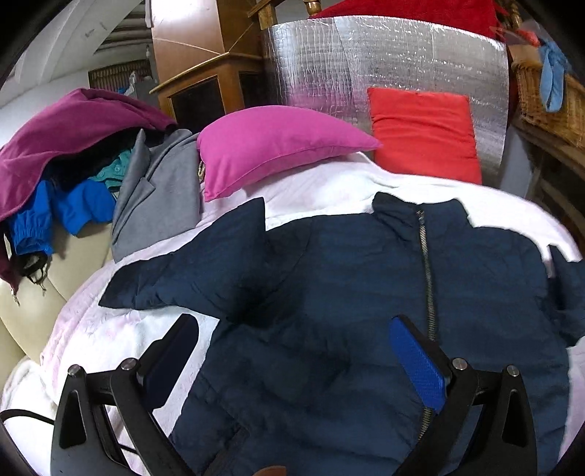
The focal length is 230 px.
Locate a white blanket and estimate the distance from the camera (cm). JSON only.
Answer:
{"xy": [322, 186], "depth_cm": 48.4}

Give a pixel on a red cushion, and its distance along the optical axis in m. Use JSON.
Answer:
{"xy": [424, 132], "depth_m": 0.563}

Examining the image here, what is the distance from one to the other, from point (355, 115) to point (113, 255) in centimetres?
96.6

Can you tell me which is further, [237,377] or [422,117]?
[422,117]

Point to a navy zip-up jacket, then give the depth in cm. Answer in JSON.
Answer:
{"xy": [347, 293], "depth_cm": 26.3}

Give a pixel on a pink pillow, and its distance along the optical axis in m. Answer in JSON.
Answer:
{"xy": [277, 143], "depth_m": 0.404}

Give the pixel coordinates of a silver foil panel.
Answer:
(384, 62)

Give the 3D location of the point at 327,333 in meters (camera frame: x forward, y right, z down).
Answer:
(0.227, 0.038, 0.087)

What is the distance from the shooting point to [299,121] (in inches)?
16.89

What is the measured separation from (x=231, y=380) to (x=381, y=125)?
0.805 metres

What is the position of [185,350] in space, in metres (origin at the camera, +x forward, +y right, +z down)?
(0.091, -0.050, 0.046)

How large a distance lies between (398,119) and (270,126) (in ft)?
1.613

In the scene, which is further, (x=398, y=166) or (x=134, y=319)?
(x=398, y=166)

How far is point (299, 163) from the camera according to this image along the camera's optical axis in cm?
46.1

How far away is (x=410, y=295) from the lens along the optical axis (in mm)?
243

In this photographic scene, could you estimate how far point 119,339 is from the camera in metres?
0.260

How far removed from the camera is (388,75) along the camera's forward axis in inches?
23.39

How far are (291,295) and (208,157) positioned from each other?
34.6 cm

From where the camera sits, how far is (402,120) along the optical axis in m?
0.600

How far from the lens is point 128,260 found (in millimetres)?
435

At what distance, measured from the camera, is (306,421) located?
0.507 feet

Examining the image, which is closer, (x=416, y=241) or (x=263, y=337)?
(x=263, y=337)
